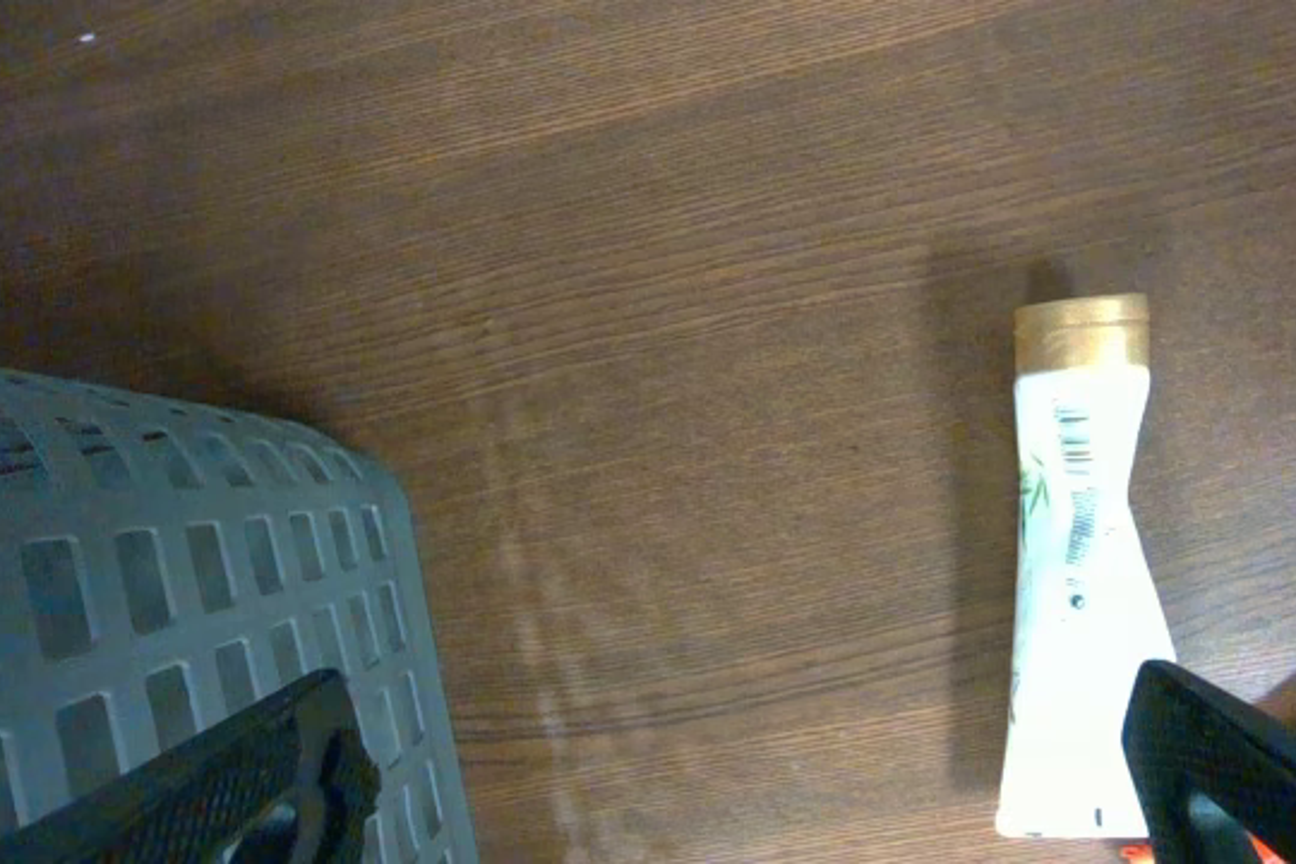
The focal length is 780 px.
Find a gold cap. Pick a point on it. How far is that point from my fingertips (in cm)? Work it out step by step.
Where the fingertips would meet: pixel (740, 709), depth ≈ 9.5 cm
Gold cap: pixel (1088, 332), depth ≈ 29.1 cm
Forward = object depth − fingertip depth = 29.1 − 9.5 = 19.6 cm
Right of the fingertips ≈ 12.8 cm
Down from the fingertips ≈ -7.2 cm
Total distance = √(forward² + right² + down²) = √(19.6² + 12.8² + (-7.2)²) = 24.5 cm
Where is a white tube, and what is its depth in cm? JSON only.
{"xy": [1093, 627], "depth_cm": 29.7}
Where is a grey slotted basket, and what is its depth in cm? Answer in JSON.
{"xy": [198, 555], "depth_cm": 21.5}
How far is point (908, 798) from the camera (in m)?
0.34
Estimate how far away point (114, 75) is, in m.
0.38
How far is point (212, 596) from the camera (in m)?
0.22
